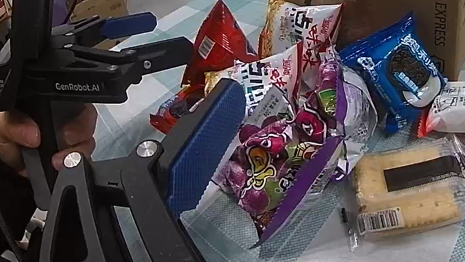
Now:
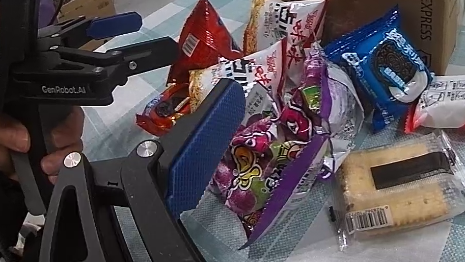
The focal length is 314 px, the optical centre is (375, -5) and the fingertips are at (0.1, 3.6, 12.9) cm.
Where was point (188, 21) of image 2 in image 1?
[205, 23]
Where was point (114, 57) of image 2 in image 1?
[128, 56]
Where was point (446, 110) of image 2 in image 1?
[459, 114]
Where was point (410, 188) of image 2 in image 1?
[421, 191]
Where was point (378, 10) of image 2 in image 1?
[393, 16]
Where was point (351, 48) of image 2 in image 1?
[366, 53]
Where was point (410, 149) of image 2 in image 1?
[422, 152]
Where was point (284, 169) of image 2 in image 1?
[299, 170]
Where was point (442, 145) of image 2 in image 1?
[454, 149]
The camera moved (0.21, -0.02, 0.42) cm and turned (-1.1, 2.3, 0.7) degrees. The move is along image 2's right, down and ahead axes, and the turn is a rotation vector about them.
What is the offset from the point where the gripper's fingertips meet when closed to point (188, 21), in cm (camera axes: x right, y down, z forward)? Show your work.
Match in image 1: (205, 23)
Lens distortion: too large to triangulate
Depth ≈ 23.2 cm
Right of the camera ≈ -15.9 cm
Down from the camera ≈ 2.2 cm
Offset = (right, down, depth) - fingertips = (-15.9, 2.2, 23.2) - (0.1, 3.6, 12.9) = (-16.0, -1.4, 10.3) cm
Is that point where the fingertips would close? no
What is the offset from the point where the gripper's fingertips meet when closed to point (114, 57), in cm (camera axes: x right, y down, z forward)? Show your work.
Match in image 1: (128, 56)
Lens distortion: too large to triangulate
Depth ≈ 13.4 cm
Right of the camera ≈ -15.4 cm
Down from the camera ≈ 3.6 cm
Offset = (right, down, depth) - fingertips = (-15.4, 3.6, 13.4) - (0.1, 3.6, 12.9) = (-15.5, 0.0, 0.5) cm
Is that point where the fingertips would close? no
